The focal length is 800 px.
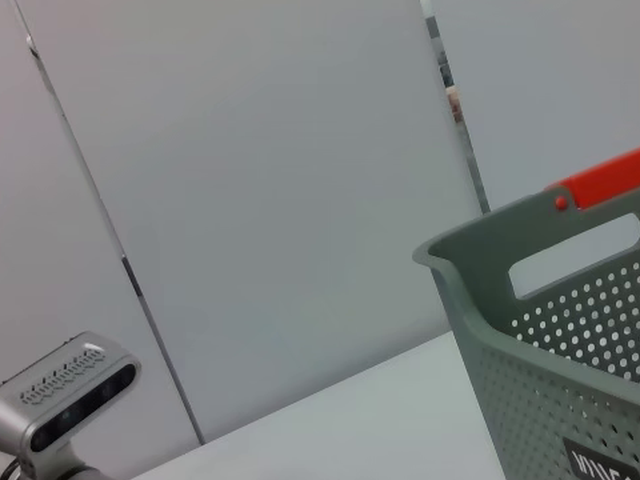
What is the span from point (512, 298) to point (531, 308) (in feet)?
0.05

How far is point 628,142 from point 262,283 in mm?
400

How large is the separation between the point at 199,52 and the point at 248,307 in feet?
0.89

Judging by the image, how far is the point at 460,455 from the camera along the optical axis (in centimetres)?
62.7

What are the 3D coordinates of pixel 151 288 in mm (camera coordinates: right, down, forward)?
(-176, 51, 855)

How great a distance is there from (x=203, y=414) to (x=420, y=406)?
26.7 cm

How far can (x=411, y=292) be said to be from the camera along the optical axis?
3.023ft

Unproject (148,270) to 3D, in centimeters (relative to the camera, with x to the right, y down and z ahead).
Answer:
(-17.8, 3.1, 85.2)

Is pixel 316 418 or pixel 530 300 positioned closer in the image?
pixel 530 300

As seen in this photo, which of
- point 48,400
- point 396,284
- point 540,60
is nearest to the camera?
point 48,400

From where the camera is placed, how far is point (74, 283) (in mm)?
837

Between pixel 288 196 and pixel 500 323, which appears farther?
pixel 288 196

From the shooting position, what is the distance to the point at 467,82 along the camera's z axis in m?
0.88

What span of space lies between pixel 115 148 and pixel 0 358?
23.9cm

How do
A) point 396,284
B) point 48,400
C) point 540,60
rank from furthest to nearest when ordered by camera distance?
point 396,284 > point 540,60 > point 48,400

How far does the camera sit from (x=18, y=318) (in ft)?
2.72

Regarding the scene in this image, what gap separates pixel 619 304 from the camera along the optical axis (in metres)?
0.54

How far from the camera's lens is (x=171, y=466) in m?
0.82

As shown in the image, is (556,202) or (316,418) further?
(316,418)

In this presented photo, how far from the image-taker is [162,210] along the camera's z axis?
2.778 feet

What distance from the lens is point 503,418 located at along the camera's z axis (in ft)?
1.46

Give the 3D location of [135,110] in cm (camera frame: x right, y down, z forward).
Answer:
(-18.4, -13.0, 82.8)

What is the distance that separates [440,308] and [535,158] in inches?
8.19
